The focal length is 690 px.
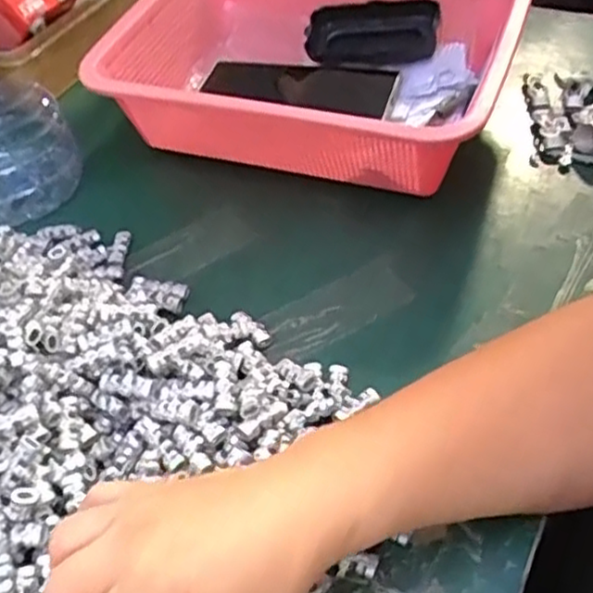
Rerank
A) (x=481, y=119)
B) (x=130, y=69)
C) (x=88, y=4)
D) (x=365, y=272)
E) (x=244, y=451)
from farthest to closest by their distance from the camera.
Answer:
1. (x=88, y=4)
2. (x=130, y=69)
3. (x=365, y=272)
4. (x=481, y=119)
5. (x=244, y=451)

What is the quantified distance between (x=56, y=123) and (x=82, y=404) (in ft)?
0.798

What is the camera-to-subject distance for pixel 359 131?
17.21 inches

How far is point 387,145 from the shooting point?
43.7 cm

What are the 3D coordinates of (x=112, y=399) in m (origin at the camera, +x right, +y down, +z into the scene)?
(-0.099, 0.055, 0.377)

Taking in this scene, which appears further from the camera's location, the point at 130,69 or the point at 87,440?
the point at 130,69

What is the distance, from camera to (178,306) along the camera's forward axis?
0.451 meters

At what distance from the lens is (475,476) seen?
0.299m

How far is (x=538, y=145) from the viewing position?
0.518 metres

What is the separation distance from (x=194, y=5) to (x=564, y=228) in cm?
36.0

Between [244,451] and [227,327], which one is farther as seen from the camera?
[227,327]

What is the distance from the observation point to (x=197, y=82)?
0.594 meters

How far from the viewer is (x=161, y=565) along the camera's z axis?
0.852ft

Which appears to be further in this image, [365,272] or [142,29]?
[142,29]

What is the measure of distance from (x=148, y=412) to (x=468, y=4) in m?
0.399

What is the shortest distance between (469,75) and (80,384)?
386 mm

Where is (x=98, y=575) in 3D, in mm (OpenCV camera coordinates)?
(-77, 109, 277)

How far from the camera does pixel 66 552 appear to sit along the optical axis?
0.289m

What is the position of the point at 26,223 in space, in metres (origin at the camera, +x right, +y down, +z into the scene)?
(-0.205, -0.055, 0.531)

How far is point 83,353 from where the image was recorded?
383 mm

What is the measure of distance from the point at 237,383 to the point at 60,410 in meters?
0.093

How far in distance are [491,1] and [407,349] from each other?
28.0 centimetres

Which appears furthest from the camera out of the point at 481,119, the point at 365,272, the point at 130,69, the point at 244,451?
the point at 130,69
